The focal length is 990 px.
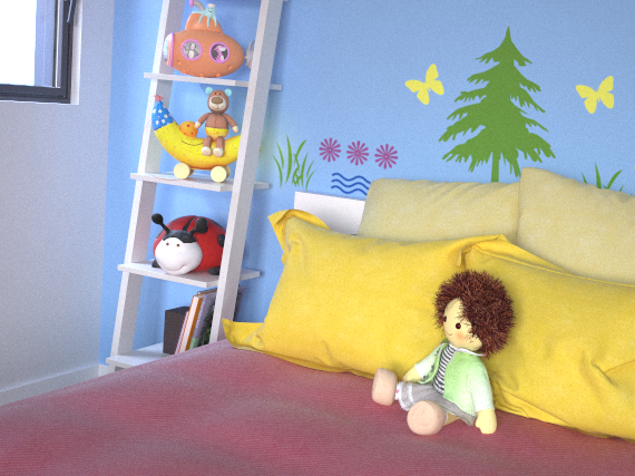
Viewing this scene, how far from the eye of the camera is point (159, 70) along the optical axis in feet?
10.2

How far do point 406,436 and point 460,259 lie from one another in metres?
0.48

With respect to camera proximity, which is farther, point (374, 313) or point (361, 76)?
point (361, 76)

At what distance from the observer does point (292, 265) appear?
2422 millimetres

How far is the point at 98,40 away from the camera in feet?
11.1

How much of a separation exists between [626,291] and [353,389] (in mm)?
619

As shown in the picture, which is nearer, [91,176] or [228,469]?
[228,469]

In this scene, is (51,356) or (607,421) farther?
(51,356)

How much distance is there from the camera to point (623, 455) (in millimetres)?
1878

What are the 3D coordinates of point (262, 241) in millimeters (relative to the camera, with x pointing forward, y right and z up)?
(3204, -178, -12)

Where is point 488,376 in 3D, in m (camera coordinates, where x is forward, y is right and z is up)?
(2.10, 0.37, -0.30)

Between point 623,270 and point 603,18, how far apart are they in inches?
29.3

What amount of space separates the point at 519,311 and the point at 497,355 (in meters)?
0.11

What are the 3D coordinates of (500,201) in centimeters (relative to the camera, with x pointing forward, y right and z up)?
(253, 47, 9)

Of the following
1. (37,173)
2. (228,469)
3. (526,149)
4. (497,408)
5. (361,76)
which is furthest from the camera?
(37,173)

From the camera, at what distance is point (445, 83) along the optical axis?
9.34ft

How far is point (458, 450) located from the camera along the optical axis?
183 cm

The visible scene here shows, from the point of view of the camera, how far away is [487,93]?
278 cm

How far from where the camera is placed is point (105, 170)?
3.50 meters

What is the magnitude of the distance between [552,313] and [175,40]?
1.50 m

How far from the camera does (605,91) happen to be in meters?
2.62

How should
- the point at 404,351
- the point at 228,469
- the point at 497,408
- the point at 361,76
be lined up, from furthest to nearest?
the point at 361,76 → the point at 404,351 → the point at 497,408 → the point at 228,469

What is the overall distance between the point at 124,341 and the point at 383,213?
1.01 metres
